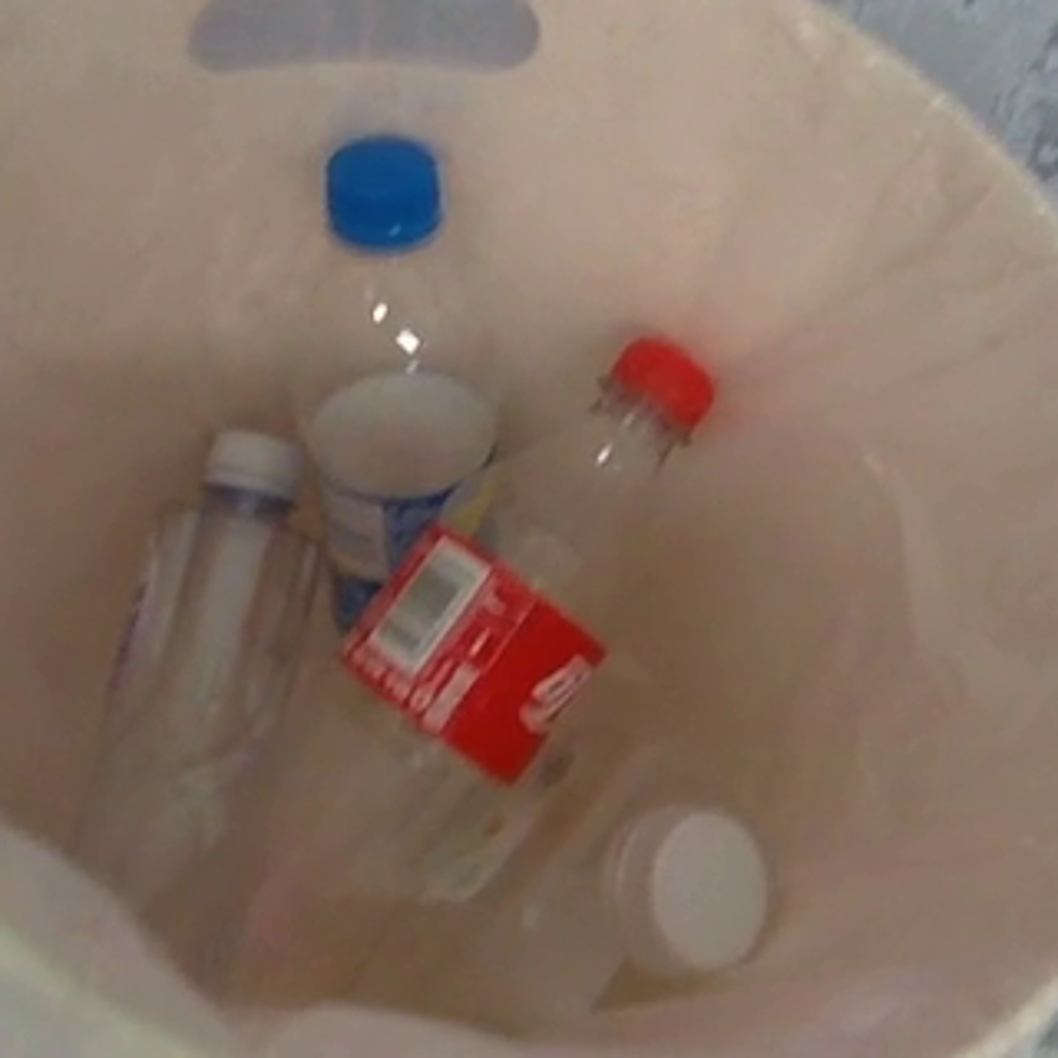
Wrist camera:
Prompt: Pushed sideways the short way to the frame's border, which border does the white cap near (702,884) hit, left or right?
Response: right

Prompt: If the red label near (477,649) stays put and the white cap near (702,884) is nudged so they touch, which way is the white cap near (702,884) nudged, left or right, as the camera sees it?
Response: left

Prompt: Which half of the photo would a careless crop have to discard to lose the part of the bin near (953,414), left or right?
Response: right

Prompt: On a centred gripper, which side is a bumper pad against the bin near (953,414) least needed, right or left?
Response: left

